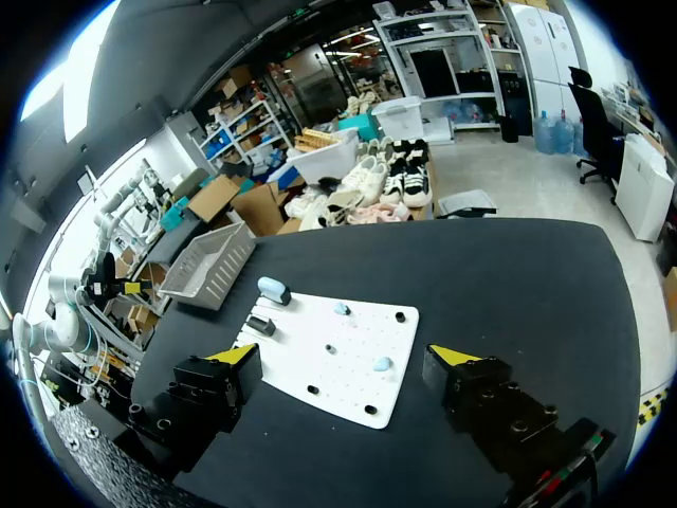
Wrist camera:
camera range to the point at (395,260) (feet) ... 1.2
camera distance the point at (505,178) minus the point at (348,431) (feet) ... 4.2
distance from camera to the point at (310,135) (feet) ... 4.0
